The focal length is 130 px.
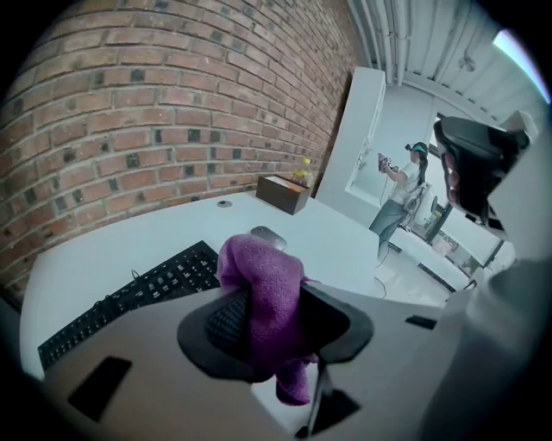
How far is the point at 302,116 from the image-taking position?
0.654 metres

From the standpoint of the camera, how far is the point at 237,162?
0.522m

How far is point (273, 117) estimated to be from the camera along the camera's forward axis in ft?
1.714

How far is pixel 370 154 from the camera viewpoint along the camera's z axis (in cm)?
168.8

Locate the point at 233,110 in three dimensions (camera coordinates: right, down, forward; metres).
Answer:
(-0.153, -0.396, 0.380)

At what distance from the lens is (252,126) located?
0.475m

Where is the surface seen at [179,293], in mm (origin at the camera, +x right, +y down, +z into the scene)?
(-153, 120, 164)

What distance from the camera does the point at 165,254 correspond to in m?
0.234

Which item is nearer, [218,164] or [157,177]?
[157,177]

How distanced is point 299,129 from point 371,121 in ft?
2.292

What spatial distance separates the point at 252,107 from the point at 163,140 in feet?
1.159

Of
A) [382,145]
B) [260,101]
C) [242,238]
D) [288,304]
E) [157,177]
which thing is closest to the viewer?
[288,304]

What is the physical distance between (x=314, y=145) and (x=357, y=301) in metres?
1.094

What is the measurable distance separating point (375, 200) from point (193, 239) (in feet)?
5.233

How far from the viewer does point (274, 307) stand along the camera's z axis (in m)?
0.085

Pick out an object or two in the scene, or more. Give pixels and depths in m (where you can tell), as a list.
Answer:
- cloth [259, 281]: 0.095 m
- keyboard [130, 297]
- person [403, 185]

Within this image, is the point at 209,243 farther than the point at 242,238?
Yes

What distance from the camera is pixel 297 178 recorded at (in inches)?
23.28
